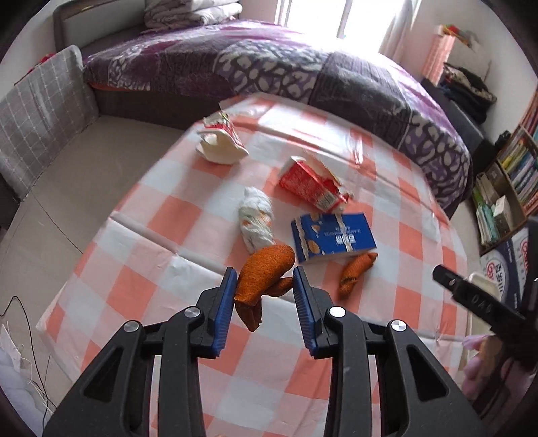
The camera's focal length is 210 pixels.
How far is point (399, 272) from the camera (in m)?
0.25
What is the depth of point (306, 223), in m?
0.25
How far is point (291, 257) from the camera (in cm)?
12.6
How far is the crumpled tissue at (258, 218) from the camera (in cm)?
24.6
